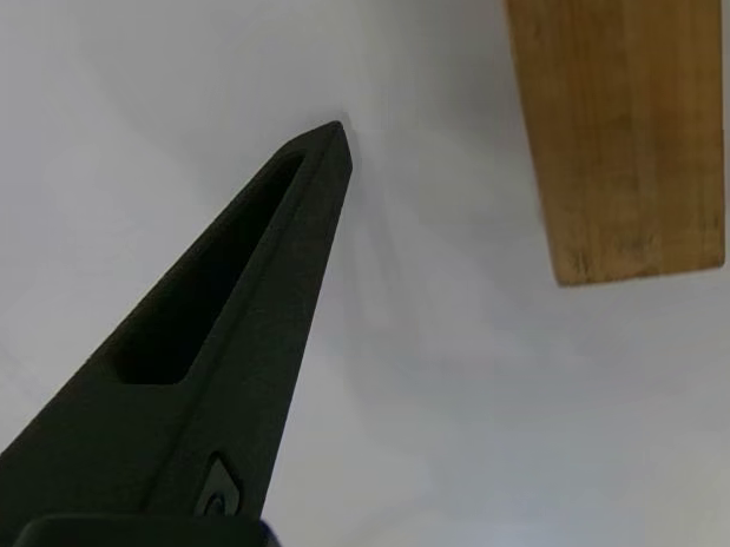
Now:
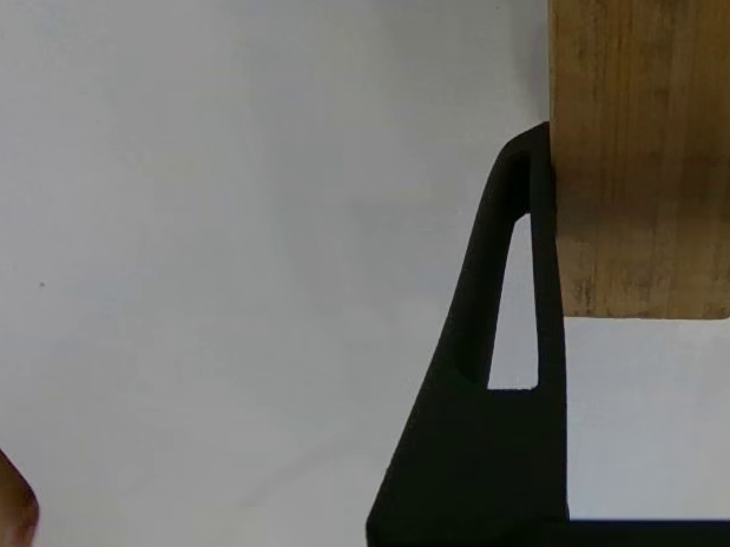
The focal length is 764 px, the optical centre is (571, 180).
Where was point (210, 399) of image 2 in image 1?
out of view
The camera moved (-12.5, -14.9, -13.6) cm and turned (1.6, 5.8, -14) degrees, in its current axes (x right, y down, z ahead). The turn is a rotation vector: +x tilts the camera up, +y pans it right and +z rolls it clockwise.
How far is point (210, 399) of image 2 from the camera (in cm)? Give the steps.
Match in image 1: out of view, so can't triangulate
Depth by eye ≈ 23.4 cm
